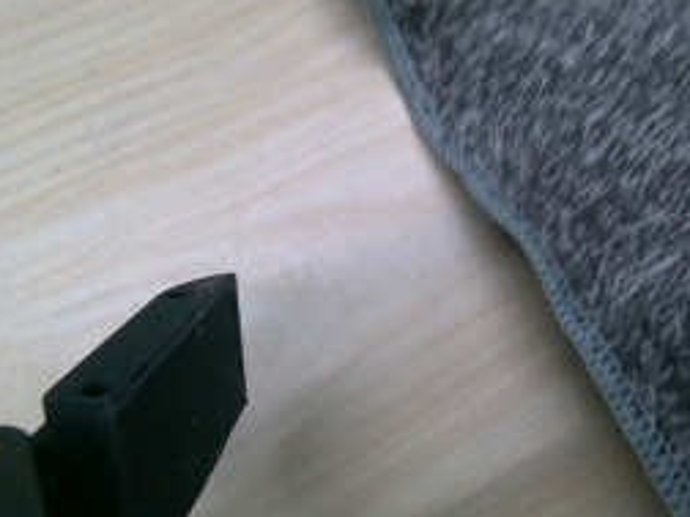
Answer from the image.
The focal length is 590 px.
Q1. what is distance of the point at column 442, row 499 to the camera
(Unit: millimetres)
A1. Around 107 millimetres.

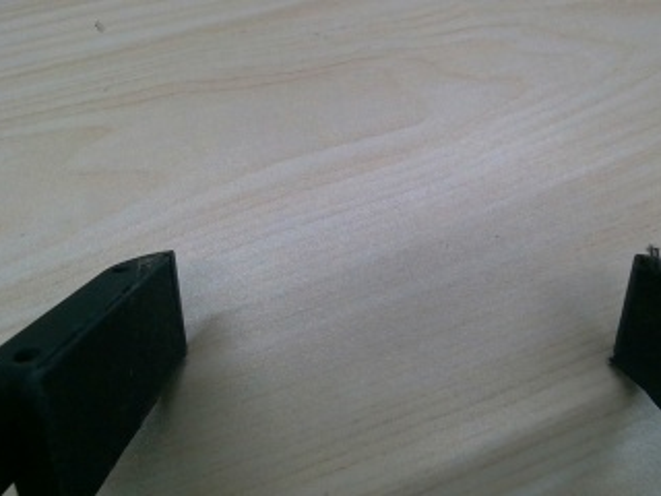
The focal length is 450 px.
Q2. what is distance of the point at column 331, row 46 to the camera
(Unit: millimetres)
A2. Around 139 millimetres.

